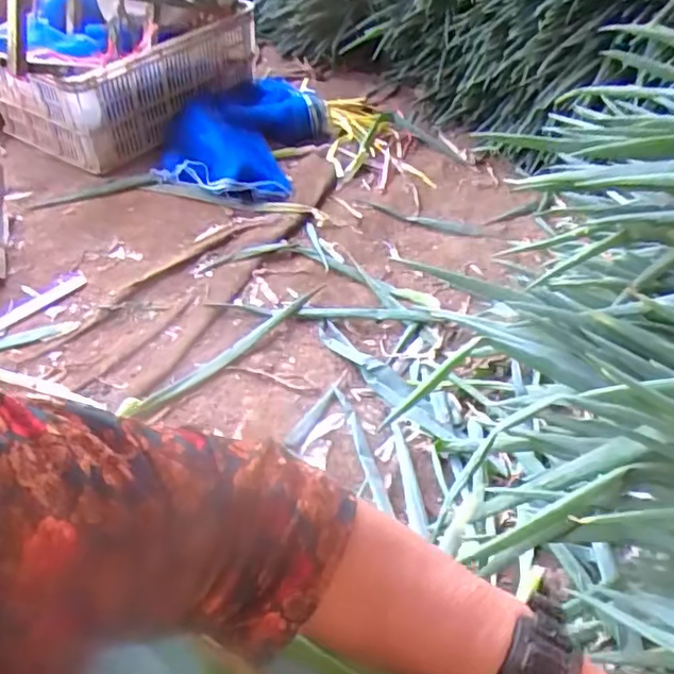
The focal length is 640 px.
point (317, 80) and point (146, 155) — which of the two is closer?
point (146, 155)

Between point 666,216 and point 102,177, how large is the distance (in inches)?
46.91

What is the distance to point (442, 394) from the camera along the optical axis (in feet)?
3.773

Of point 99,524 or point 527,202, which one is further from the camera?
point 527,202

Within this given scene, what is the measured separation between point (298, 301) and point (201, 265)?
0.681 ft

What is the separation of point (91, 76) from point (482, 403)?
3.274ft

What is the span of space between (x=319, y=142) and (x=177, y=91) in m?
0.345

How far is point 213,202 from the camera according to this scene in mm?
1406

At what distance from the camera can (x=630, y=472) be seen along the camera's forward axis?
614 mm

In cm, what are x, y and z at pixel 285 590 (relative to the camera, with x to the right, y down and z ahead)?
(-2.6, 12.7, 32.1)

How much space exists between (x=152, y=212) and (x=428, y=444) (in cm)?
75.6

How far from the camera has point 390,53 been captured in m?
1.715

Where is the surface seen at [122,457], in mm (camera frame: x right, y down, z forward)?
(-94, 53, 279)

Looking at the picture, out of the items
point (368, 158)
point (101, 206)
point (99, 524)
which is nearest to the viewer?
point (99, 524)

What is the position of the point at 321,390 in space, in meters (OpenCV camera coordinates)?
(-0.027, 0.094, 1.123)

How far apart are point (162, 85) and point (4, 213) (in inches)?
17.66

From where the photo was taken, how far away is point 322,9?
1.623m

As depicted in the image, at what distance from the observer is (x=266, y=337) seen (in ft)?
3.977

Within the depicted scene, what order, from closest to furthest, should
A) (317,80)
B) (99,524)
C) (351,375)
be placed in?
(99,524), (351,375), (317,80)

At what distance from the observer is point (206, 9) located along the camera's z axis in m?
1.417

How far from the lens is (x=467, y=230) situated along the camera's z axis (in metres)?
1.550

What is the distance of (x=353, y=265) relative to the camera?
1.367m

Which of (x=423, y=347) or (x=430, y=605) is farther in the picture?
(x=423, y=347)
